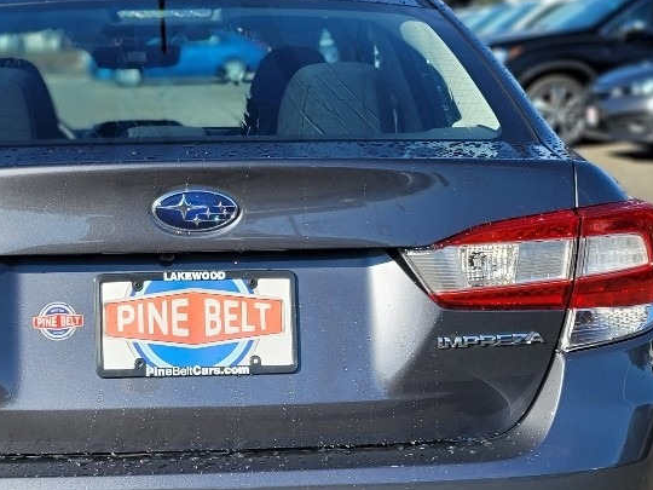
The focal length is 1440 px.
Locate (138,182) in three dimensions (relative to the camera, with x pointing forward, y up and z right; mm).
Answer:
(2410, 106, -315)

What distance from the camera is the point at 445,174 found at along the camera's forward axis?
2.52 meters

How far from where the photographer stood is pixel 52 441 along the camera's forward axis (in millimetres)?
2374

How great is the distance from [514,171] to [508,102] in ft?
1.47

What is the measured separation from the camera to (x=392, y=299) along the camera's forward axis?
2.46 meters

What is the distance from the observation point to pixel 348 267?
2.46 meters

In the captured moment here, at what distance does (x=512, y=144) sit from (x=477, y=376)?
0.49 meters

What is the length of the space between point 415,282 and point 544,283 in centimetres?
24

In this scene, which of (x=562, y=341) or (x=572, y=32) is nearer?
(x=562, y=341)

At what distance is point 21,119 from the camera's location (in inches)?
117

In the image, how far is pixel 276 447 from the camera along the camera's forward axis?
2.42 metres

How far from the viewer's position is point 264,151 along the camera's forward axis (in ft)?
8.31

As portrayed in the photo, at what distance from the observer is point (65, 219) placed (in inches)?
93.4

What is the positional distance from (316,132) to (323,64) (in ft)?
1.24

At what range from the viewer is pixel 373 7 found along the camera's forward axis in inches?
134

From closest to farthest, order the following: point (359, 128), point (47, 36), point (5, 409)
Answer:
point (5, 409)
point (359, 128)
point (47, 36)

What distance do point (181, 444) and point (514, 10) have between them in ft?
67.5

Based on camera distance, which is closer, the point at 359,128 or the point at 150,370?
the point at 150,370

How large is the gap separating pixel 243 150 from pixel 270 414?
466 mm

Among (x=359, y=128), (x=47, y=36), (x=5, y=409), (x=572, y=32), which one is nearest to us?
(x=5, y=409)

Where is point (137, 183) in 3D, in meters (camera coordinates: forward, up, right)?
(2.41, 0.10, -0.32)

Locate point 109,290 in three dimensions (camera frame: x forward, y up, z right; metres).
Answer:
(2.39, -0.08, -0.36)
